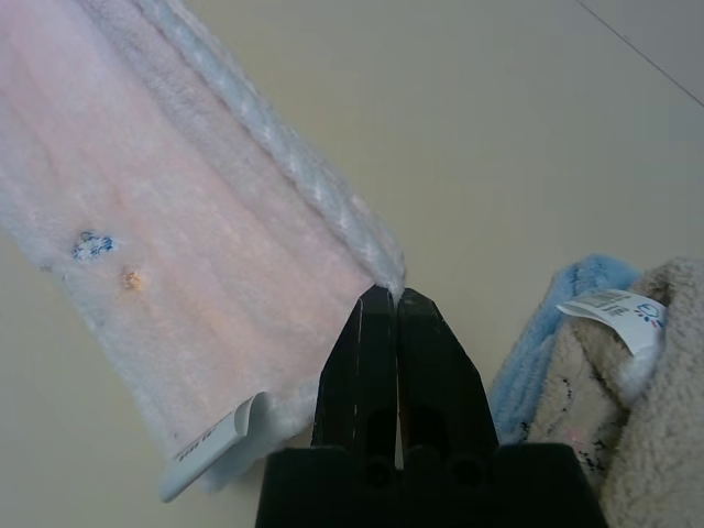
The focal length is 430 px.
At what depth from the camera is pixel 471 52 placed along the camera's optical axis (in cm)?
26.4

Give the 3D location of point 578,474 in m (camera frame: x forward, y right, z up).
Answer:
(0.061, 0.033, -0.029)

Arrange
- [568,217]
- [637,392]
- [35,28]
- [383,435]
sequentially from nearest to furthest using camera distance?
1. [383,435]
2. [637,392]
3. [35,28]
4. [568,217]

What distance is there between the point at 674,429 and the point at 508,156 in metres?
0.161

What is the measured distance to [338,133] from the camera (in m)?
0.214

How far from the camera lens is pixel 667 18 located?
1.115 feet

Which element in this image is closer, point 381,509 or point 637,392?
point 381,509

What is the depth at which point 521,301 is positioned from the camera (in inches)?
7.94

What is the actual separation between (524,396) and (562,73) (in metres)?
0.224

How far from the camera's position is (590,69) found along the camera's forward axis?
28.8cm

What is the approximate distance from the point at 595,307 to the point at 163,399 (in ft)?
0.478

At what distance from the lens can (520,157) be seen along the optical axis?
9.43 inches

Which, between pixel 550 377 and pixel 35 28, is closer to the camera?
pixel 550 377

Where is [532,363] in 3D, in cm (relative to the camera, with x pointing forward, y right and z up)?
(17.0, 7.3, -3.8)

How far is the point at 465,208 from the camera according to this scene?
21.6 cm

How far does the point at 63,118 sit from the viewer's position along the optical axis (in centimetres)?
16.5

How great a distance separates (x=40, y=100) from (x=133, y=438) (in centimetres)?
13.3
